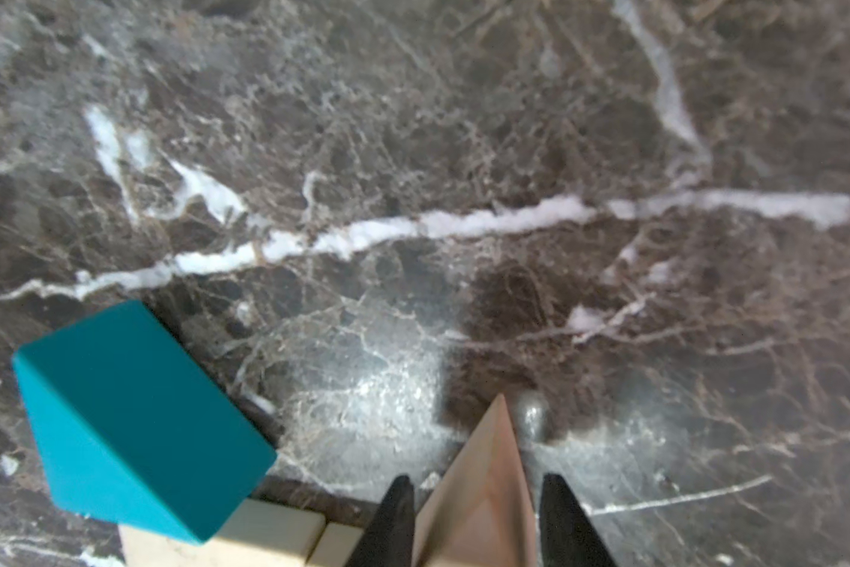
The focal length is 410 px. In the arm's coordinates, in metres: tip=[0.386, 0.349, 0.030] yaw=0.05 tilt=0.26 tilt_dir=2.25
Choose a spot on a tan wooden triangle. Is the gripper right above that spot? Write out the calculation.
Tan wooden triangle: pixel (480, 552)
Going straight down, the gripper lands at: (477, 500)
Offset right in the picture ≈ 0.003 m
Offset up in the picture ≈ 0.002 m
Picture right, in the arm's axes = (cos(yaw), sin(yaw)) = (cos(0.05), sin(0.05)) = (0.999, 0.050)
Picture up, in the arm's axes = (-sin(yaw), cos(yaw)) = (-0.050, 0.999)
Move = offset right × picture right + offset up × picture up = 0.003 × (0.999, 0.050) + 0.002 × (-0.050, 0.999) = (0.003, 0.002) m
Goal = tip + move = (0.386, 0.349) + (0.003, 0.002) = (0.389, 0.351) m
Length of the move = √(0.003² + 0.002²) = 0.004 m
Lined up (within 0.02 m)? 0.004 < 0.02, so yes
